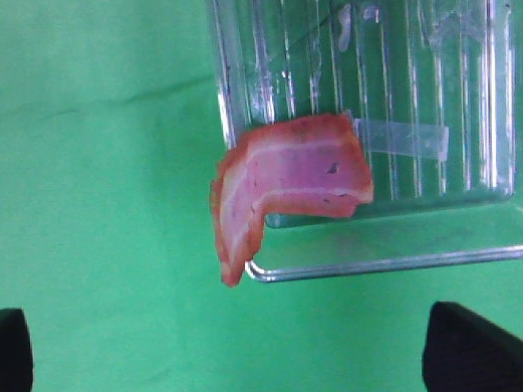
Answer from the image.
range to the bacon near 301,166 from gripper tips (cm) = 13.0
